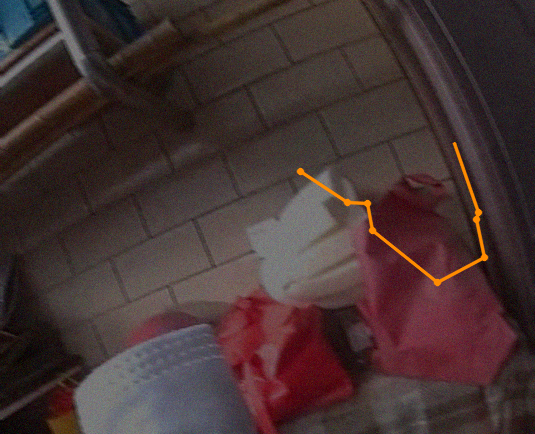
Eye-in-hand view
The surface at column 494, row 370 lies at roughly 678 millimeters from the camera.
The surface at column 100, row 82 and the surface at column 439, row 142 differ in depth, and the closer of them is the surface at column 100, row 82.
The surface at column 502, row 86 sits 712 millimeters from the camera.
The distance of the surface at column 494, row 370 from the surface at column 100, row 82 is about 830 millimeters.
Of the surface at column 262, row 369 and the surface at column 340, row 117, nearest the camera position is the surface at column 262, row 369.
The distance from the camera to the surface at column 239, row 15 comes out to 793 millimeters.
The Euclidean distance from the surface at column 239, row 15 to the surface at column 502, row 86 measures 485 millimeters.
